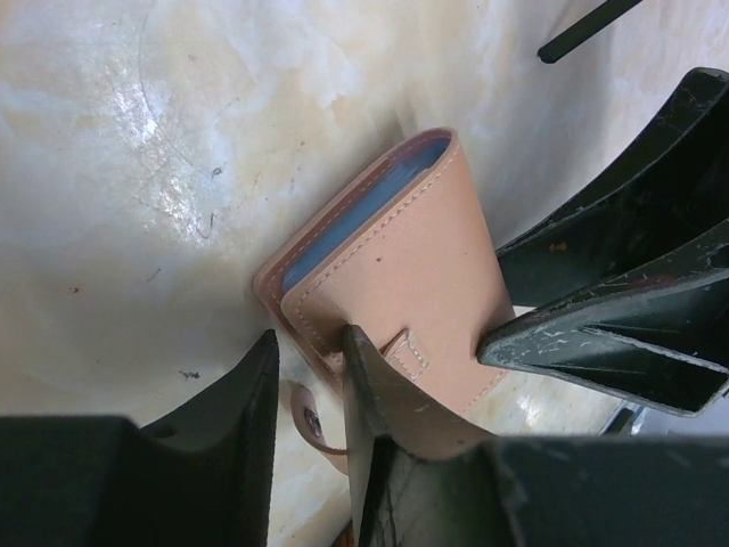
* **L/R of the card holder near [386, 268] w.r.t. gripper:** right
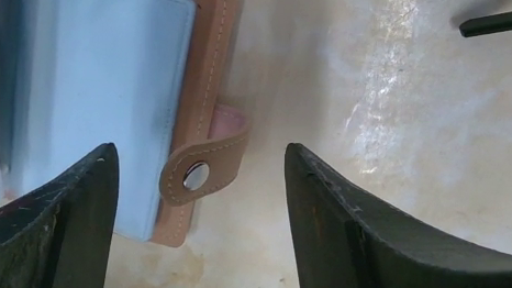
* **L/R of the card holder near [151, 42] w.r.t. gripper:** left
